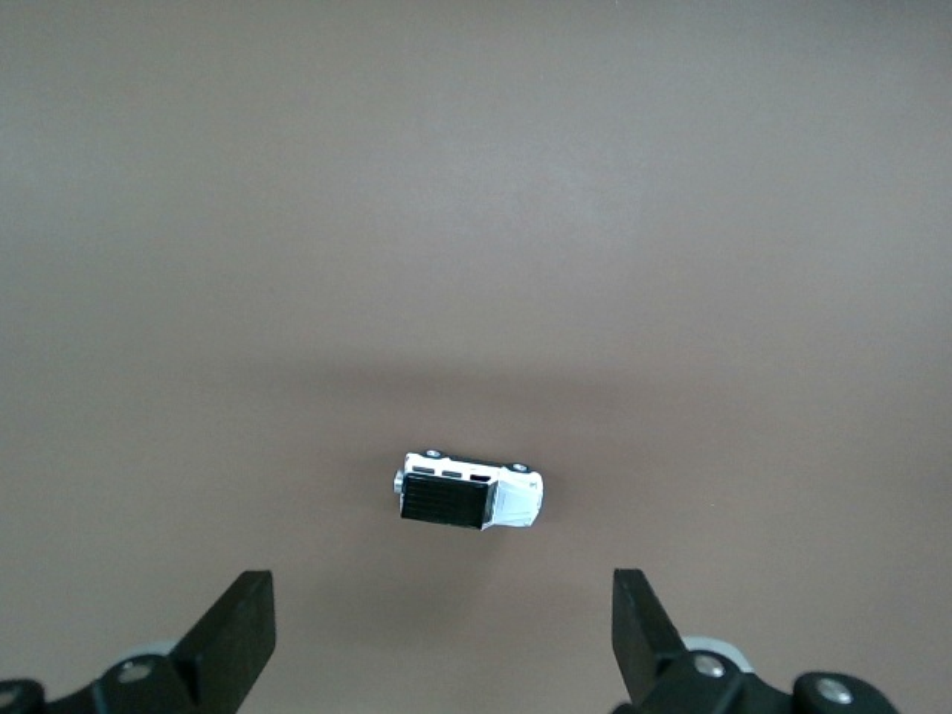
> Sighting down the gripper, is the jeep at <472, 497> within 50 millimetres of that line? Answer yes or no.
No
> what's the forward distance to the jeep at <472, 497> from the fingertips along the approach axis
Approximately 0.319 metres.
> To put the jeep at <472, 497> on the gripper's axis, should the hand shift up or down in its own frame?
Down.
